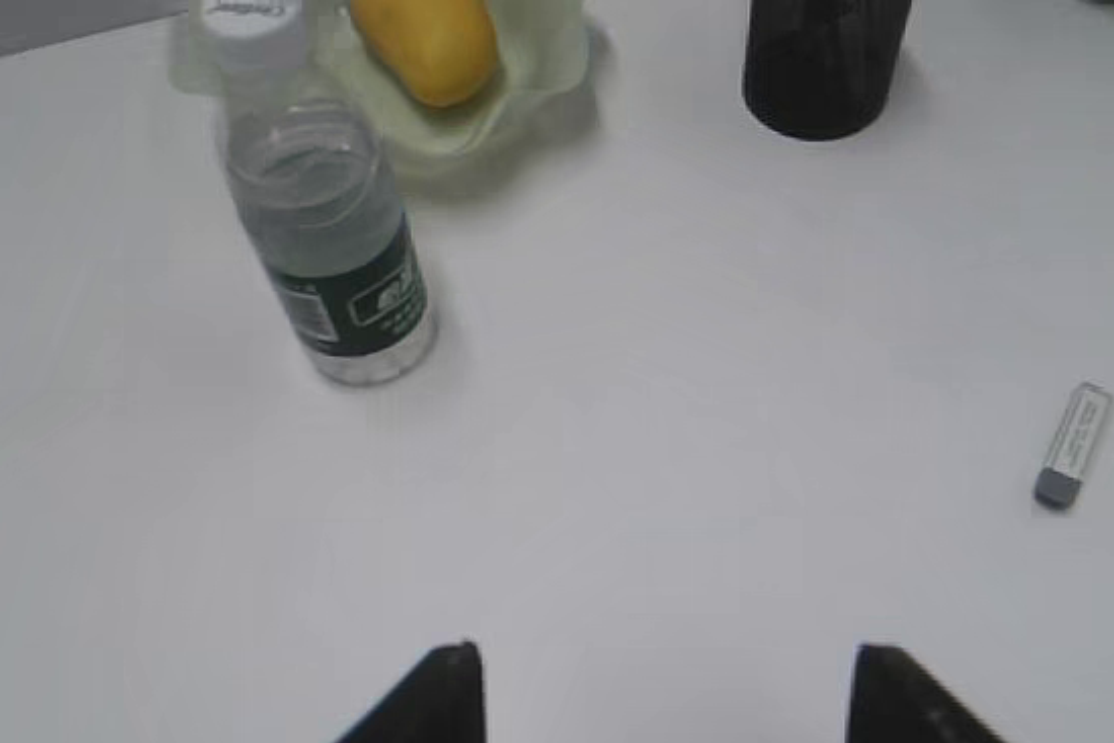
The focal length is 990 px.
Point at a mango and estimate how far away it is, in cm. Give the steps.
Position in the image: (424, 45)
Endpoints: (371, 54), (497, 54)
Apparent size = 497 - 371 = 126 px
Physical size: about 6.6 cm
Distance from the camera = focal length * physical size / apparent size = 990 * 6.6 / 126 = 51.9 cm
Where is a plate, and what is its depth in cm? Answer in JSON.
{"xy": [525, 100], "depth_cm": 47.5}
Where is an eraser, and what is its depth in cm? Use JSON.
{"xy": [1074, 442], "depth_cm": 41.4}
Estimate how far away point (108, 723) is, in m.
0.365
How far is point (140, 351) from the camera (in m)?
0.448
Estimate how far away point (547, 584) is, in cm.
39.2
